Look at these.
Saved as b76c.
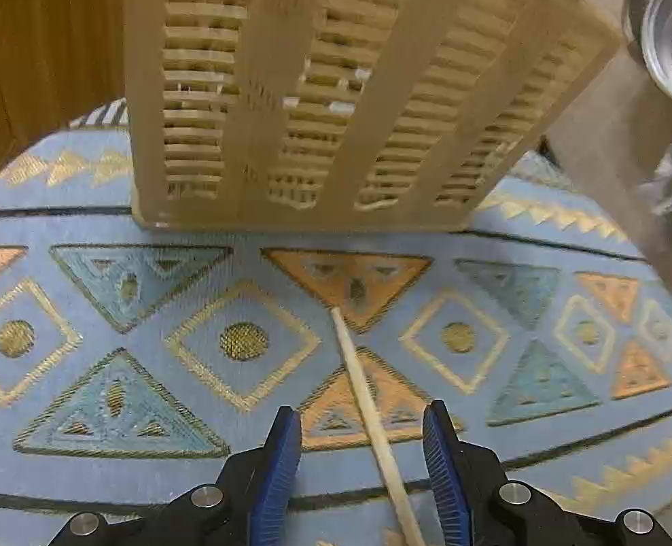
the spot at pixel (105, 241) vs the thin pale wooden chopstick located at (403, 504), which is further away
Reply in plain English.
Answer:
I'd go with the spot at pixel (105, 241).
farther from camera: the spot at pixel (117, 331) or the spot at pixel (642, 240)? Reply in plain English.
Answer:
I'd go with the spot at pixel (642, 240).
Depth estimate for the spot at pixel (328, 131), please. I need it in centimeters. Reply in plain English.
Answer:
15.1 cm, roughly.
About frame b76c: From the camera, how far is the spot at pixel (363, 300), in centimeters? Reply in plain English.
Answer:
I'd estimate 19.3 cm.
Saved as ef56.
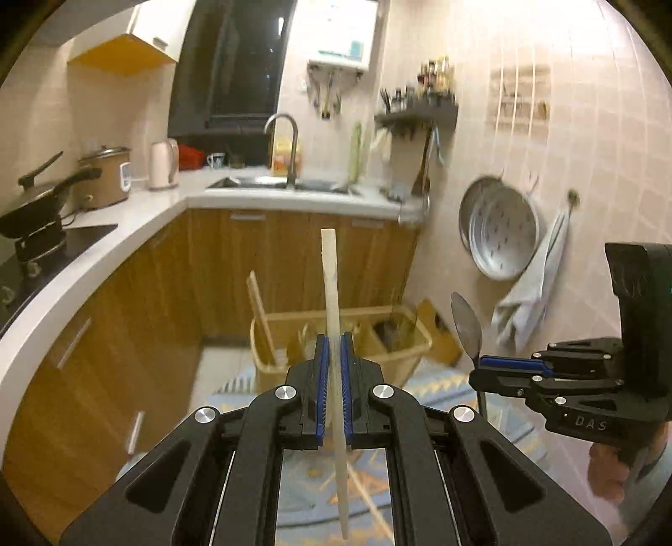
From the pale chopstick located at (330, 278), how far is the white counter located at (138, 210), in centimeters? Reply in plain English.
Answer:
I get 87.9 cm.
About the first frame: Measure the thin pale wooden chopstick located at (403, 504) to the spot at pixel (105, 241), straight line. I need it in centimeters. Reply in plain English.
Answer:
Just about 17.1 cm.
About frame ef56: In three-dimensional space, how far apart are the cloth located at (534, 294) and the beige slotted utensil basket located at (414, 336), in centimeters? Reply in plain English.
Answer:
Approximately 39.3 cm.
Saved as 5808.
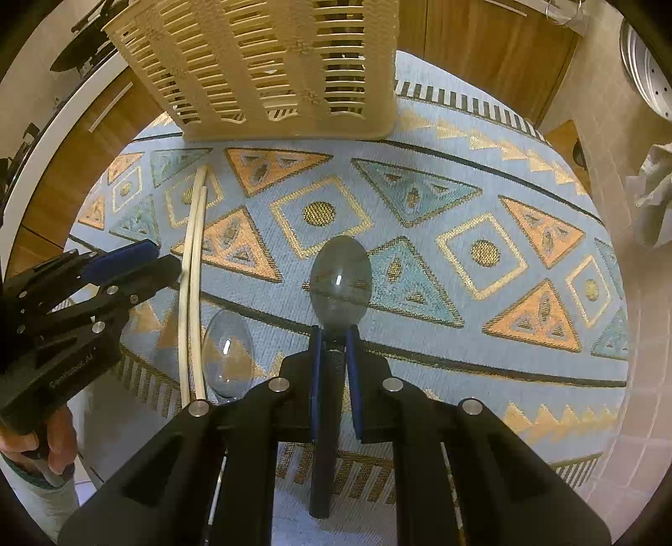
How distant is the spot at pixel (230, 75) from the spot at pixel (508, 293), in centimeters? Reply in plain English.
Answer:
21.3 cm
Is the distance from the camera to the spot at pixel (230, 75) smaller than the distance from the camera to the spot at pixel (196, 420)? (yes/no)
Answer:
No.
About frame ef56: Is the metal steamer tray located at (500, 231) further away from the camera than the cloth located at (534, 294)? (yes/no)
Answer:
Yes.
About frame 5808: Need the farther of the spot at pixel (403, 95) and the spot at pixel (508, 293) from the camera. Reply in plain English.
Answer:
the spot at pixel (403, 95)
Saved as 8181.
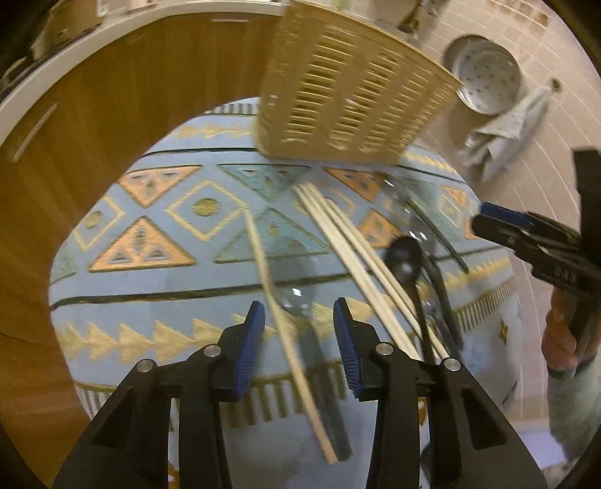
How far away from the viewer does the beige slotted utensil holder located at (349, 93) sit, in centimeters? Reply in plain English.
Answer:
Approximately 15.3 cm.
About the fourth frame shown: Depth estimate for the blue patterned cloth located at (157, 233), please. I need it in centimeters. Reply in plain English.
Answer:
14.3 cm from the camera.
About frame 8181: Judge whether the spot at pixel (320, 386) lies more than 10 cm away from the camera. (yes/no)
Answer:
Yes.
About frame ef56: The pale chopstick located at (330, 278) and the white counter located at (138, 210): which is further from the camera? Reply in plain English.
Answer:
The white counter.
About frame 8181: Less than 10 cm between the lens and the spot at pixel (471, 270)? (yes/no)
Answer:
No.
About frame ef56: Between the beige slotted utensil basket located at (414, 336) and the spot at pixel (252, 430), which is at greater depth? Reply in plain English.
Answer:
The beige slotted utensil basket located at (414, 336) is the farther one.
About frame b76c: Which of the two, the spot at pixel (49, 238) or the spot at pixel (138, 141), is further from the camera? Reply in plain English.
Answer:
The spot at pixel (49, 238), I'd say.
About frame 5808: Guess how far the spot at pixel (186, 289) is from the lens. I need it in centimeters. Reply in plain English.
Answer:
It's 14.6 cm away.
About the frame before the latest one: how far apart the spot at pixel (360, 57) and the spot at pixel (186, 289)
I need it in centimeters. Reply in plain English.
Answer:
I'd say 17.0 cm.
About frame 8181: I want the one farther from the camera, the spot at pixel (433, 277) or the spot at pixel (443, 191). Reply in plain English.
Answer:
The farther one is the spot at pixel (443, 191).
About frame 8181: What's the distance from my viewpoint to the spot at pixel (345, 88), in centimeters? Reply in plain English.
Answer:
It's roughly 14.8 cm from the lens.
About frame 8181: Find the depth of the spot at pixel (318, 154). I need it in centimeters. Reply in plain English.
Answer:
The spot at pixel (318, 154) sits about 21.5 cm away.
